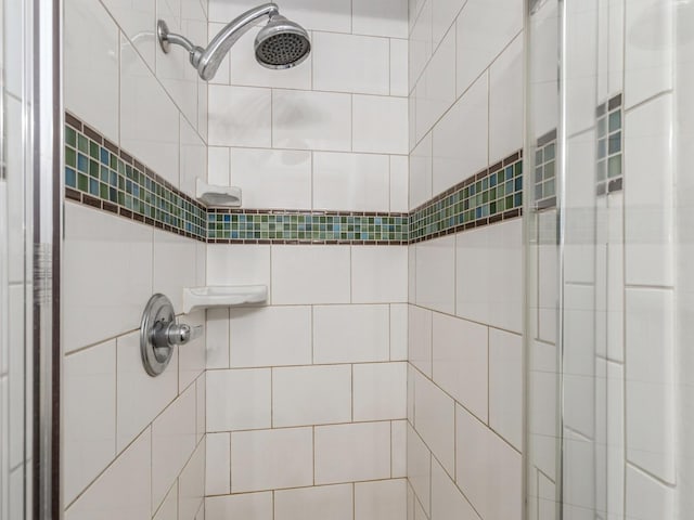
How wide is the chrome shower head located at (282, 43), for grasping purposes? I'd say 0.102 meters.
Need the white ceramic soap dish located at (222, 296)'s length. I make the white ceramic soap dish located at (222, 296) about 0.187 meters.
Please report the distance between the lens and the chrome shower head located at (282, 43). Its depth is about 0.824 meters.
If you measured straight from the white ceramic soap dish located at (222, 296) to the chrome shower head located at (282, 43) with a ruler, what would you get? Around 0.530 meters, point to point.
